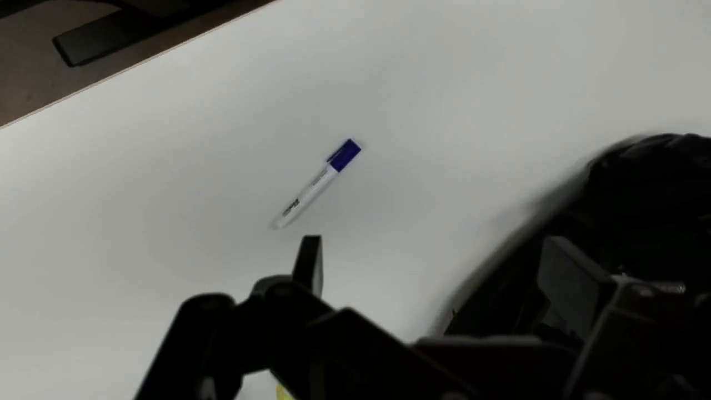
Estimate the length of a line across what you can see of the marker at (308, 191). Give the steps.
Actual span ≈ 13.8 cm
Opposite edges: (275, 226), (355, 143)
Span in pixels = √((355 - 275)² + (226 - 143)²) = 115 px
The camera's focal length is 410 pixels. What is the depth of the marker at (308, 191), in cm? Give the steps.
Depth = focal length × actual span / span in pixels = 410 × 13.8 / 115 = 49.2 cm
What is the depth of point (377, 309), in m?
0.56
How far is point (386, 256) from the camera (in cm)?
53.5
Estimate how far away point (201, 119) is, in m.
0.43
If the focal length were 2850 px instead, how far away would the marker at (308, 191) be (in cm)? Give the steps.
Depth = focal length × actual span / span in pixels = 2850 × 13.8 / 115 = 342.0 cm
